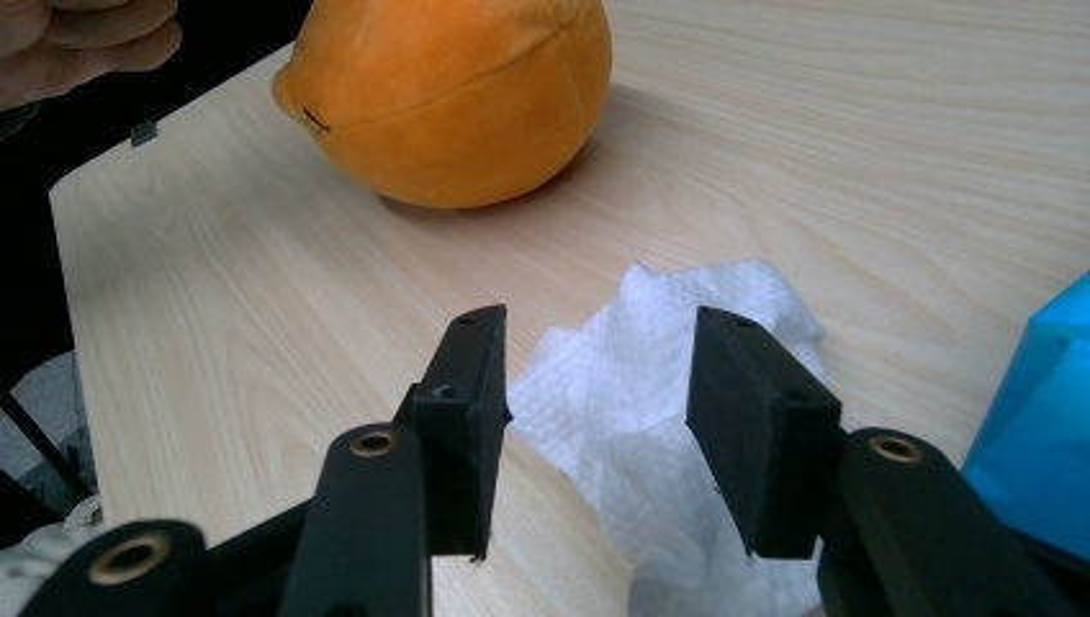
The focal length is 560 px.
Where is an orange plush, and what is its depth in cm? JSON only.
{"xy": [443, 91], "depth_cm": 19.7}
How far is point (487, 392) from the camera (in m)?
0.080
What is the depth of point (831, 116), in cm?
23.6
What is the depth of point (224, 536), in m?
0.188
